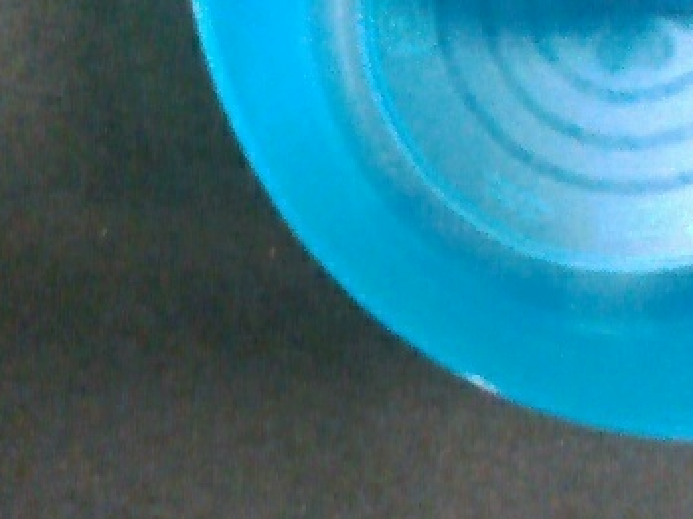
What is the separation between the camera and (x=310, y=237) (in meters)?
0.135

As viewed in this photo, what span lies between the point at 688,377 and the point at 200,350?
7.3 cm

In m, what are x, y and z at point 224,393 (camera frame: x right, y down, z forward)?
(-0.019, 0.021, 0.183)

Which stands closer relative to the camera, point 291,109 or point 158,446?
point 291,109

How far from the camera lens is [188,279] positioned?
18.3 cm

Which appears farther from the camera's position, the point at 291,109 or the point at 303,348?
the point at 303,348

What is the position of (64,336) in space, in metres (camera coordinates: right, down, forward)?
(-0.043, 0.012, 0.184)

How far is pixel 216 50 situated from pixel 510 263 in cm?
6.2

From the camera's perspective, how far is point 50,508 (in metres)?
0.183

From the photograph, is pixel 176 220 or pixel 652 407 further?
pixel 176 220

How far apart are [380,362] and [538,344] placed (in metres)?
0.034

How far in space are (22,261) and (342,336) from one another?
0.164ft

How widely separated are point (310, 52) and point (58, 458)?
72mm

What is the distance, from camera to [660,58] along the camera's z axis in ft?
0.588

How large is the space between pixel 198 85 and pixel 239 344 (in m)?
0.040

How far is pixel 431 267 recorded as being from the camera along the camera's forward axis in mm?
166

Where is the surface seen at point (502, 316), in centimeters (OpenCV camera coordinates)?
(2.1, 0.8, 16.2)

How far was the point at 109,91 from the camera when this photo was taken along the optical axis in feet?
0.602

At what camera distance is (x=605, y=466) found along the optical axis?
0.181 meters

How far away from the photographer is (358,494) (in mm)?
182

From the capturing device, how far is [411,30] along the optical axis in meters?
0.181
